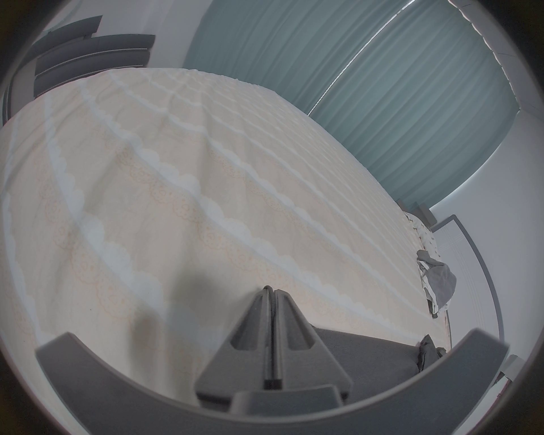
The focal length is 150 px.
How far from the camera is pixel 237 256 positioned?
0.111 m

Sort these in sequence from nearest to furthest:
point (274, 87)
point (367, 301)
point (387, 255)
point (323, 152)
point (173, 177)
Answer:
point (173, 177) → point (367, 301) → point (387, 255) → point (323, 152) → point (274, 87)

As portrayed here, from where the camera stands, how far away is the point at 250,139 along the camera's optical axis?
0.225 m

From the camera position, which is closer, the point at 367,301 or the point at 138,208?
the point at 138,208

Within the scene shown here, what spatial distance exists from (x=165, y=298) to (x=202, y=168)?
118mm

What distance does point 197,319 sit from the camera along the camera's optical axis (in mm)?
72

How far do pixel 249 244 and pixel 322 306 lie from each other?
0.092m

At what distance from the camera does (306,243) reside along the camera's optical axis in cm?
15.9

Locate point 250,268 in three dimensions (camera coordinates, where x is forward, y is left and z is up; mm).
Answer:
(111, 17, -40)

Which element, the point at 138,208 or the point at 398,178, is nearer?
the point at 138,208

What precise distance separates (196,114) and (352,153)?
138.9cm

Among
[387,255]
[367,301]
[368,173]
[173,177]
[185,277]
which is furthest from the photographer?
[368,173]

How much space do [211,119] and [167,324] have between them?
0.262 meters

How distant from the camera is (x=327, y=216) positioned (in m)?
0.218

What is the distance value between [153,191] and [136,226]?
0.034 metres

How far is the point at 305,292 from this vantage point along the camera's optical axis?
12.4 centimetres

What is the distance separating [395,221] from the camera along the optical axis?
1.794 ft

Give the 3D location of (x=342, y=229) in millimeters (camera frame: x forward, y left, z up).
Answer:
(223, -115, -19)

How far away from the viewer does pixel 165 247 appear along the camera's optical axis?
0.084 m

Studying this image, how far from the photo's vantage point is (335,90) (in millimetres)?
917

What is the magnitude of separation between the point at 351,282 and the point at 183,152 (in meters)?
0.249

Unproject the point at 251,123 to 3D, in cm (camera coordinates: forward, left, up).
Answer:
(27.4, 4.1, 19.7)

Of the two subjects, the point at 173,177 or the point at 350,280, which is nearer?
the point at 173,177
